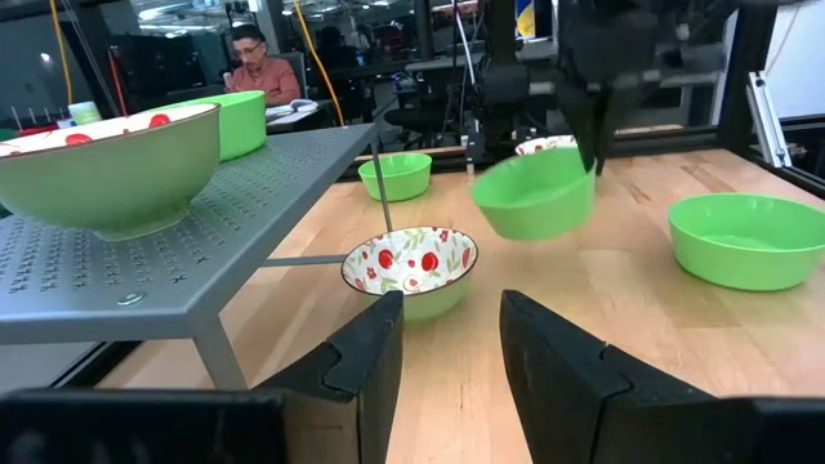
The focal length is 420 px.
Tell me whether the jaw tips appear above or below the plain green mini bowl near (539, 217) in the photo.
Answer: below
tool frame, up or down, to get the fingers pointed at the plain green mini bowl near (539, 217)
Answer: down
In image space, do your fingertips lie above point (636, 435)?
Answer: yes
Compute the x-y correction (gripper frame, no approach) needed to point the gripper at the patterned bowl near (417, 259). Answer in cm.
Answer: left: 1.0 cm / down: 11.2 cm
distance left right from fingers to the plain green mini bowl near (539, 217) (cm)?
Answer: right: 9.1 cm
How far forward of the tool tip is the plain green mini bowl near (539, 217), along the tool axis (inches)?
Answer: 9.2 in
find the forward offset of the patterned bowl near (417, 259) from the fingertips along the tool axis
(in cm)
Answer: 29.7 cm
